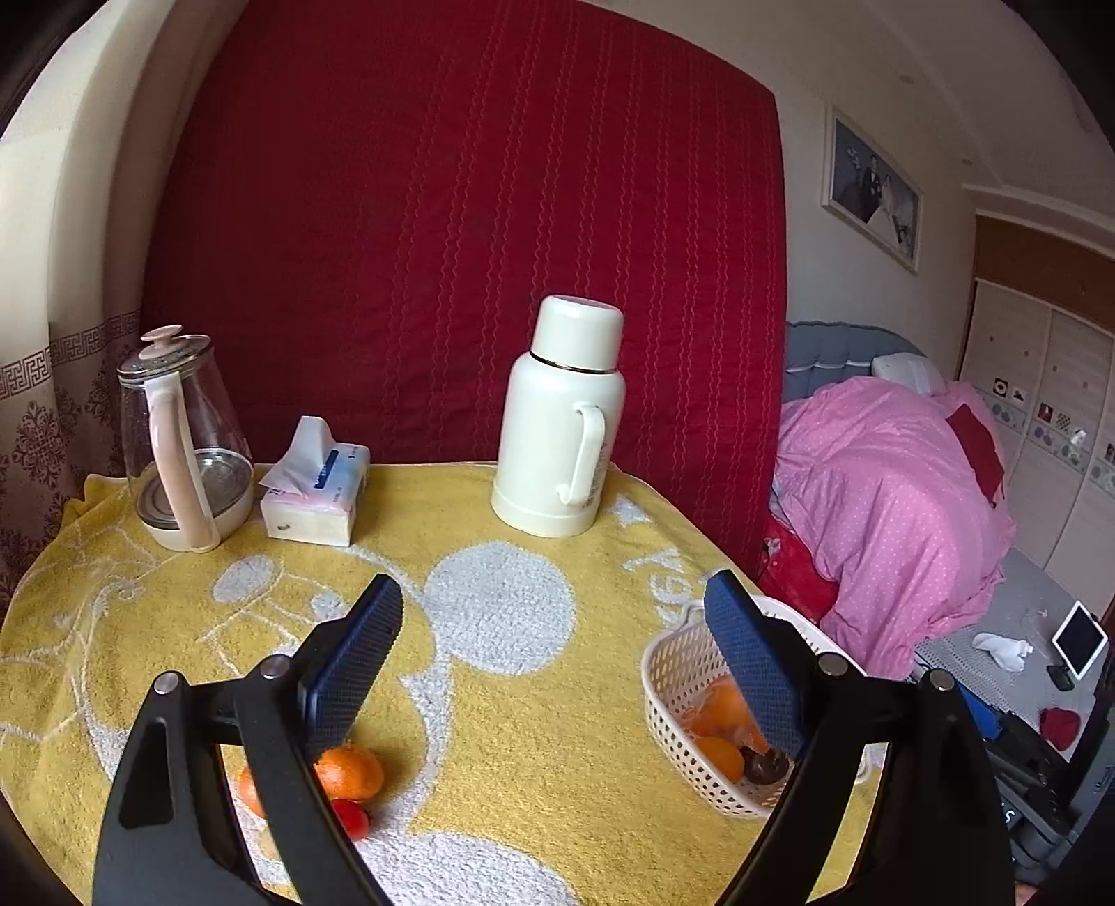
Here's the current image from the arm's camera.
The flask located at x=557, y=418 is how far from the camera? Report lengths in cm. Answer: 40.6 cm
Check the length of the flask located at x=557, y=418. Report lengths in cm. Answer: 24.8 cm
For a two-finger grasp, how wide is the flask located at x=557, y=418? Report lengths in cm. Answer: 11.9 cm
